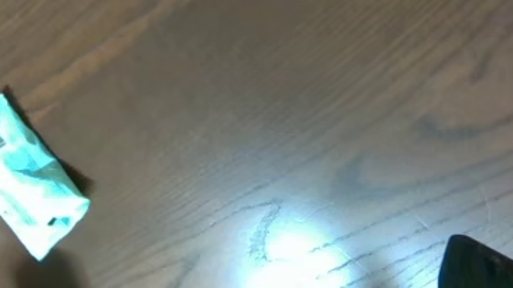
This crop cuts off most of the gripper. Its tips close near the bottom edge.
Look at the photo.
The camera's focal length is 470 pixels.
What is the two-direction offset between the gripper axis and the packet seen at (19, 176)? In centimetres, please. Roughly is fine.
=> left by 16 cm and down by 15 cm
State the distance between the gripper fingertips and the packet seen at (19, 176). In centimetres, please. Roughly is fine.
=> 35 cm
